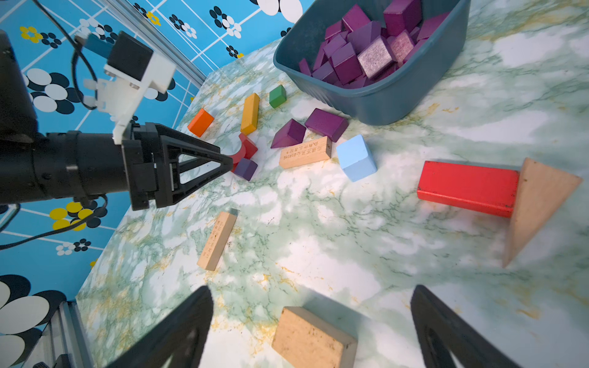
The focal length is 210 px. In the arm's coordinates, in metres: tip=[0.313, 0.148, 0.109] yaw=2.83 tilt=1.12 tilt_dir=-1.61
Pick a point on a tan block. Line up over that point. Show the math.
Tan block: at (309, 343)
Going straight down, the gripper lands at: (367, 310)
Gap right in the picture ≈ -0.038 m
Gap up in the picture ≈ -0.021 m
Picture right, in the arm's axes = (cos(yaw), sin(yaw)) = (cos(2.83), sin(2.83)) = (-0.952, 0.307)
Picture up, in the arm's axes = (-sin(yaw), cos(yaw)) = (-0.307, -0.952)
Move = gap right * picture right + gap up * picture up = -0.038 * (-0.952, 0.307) + (-0.021) * (-0.307, -0.952) = (0.043, 0.008) m
New position = tip + move = (0.313, 0.148) + (0.043, 0.008) = (0.356, 0.156) m
Distance to move = sqrt(0.043^2 + 0.008^2) = 0.044 m
Lined up to begin with (within 0.02 m)? 0.044 >= 0.02, so no
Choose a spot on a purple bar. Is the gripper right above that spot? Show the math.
Purple bar: at (354, 19)
Going straight down, the gripper lands at: (367, 310)
Gap right in the picture ≈ 0.048 m (measured in the arm's xy plane; from this camera angle, the point appears left of the landing spot)
Gap up in the picture ≈ 0.342 m
Picture right, in the arm's axes = (cos(yaw), sin(yaw)) = (cos(2.83), sin(2.83)) = (-0.952, 0.307)
Picture up, in the arm's axes = (-sin(yaw), cos(yaw)) = (-0.307, -0.952)
Move = gap right * picture right + gap up * picture up = 0.048 * (-0.952, 0.307) + 0.342 * (-0.307, -0.952) = (-0.151, -0.311) m
New position = tip + move = (0.313, 0.148) + (-0.151, -0.311) = (0.162, -0.163) m
Distance to move = sqrt((-0.151)^2 + (-0.311)^2) = 0.346 m
Lined up (within 0.02 m)? 0.346 >= 0.02, so no
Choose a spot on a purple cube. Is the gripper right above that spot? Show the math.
Purple cube: at (397, 22)
Going straight down, the gripper lands at: (367, 310)
Gap right in the picture ≈ 0.094 m
Gap up in the picture ≈ 0.276 m
Picture right, in the arm's axes = (cos(yaw), sin(yaw)) = (cos(2.83), sin(2.83)) = (-0.952, 0.307)
Picture up, in the arm's axes = (-sin(yaw), cos(yaw)) = (-0.307, -0.952)
Move = gap right * picture right + gap up * picture up = 0.094 * (-0.952, 0.307) + 0.276 * (-0.307, -0.952) = (-0.174, -0.234) m
New position = tip + move = (0.313, 0.148) + (-0.174, -0.234) = (0.139, -0.086) m
Distance to move = sqrt((-0.174)^2 + (-0.234)^2) = 0.292 m
Lined up (within 0.02 m)? 0.292 >= 0.02, so no
